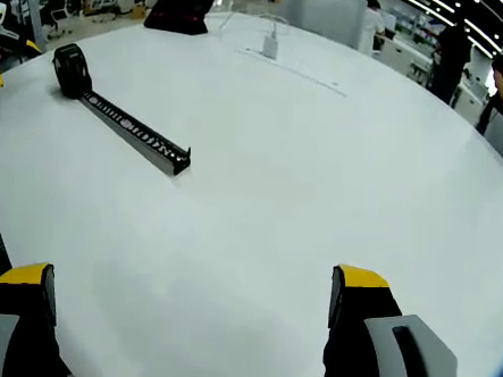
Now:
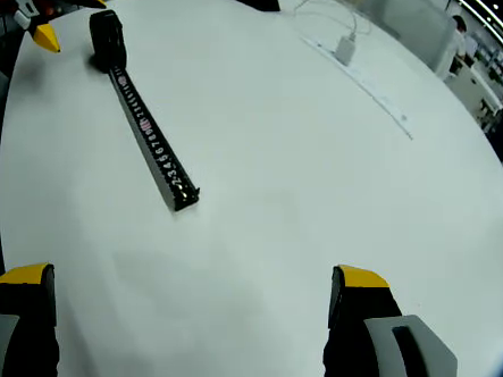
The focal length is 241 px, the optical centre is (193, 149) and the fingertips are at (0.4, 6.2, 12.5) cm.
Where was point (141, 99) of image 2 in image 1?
[116, 107]
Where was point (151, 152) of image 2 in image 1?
[139, 140]
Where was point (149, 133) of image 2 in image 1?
[131, 128]
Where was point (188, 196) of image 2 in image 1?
[183, 160]
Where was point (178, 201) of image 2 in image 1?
[176, 166]
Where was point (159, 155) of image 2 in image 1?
[146, 139]
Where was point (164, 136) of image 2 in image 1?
[145, 125]
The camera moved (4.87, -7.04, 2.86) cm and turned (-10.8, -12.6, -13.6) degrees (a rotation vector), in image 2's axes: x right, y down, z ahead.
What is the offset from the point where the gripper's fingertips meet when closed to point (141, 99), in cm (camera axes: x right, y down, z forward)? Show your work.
In image 1: (116, 107)
Lens distortion: small
With the camera's turn undone = (116, 107) rotated by (10.8, 12.6, 13.6) degrees = (186, 50)
Shift in y = 50 − 99 = -49 px
Pixels from centre = 50 − 149 = -99 px
Depth = (focal length × move down − pixels from centre × move ahead) ÷ shift = (241 × (-7.04) − (-99) × 2.86) ÷ (-49) = (-1696.64 − (-283.14)) ÷ (-49) = -1413.5 ÷ (-49) = 28.8 cm
Right of the camera ≈ -6.5 cm
Down from the camera ≈ -6.3 cm
From the fingertips = (right, down, depth) − fingertips = (-6.5, -6.3, 28.8) − (0.4, 6.2, 12.5) = (-6.9, -12.5, 16.3) cm
Between the fingers? no
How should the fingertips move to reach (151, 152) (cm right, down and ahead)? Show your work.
In image 1: (139, 140)
Lens distortion: small
With the camera's turn undone = (139, 140) rotated by (10.8, 12.6, 13.6) degrees = (201, 88)
Shift in y = 88 − 152 = -64 px
Pixels from centre = 88 − 149 = -61 px
Depth = (focal length × move down − pixels from centre × move ahead) ÷ shift = (241 × (-7.04) − (-61) × 2.86) ÷ (-64) = (-1696.64 − (-174.46)) ÷ (-64) = -1522.18 ÷ (-64) = 23.8 cm
Right of the camera = (x − centre x) × depth ÷ focal length = (151 − 193) × 23.8 ÷ 241 = -4.1 cm
Down from the camera = (y − centre y) × depth ÷ focal length = (152 − 149) × 23.8 ÷ 241 = 0.3 cm
From the fingertips = (right, down, depth) − fingertips = (-4.1, 0.3, 23.8) − (0.4, 6.2, 12.5) = (-4.5, -5.9, 11.3) cm
Between the fingers? no
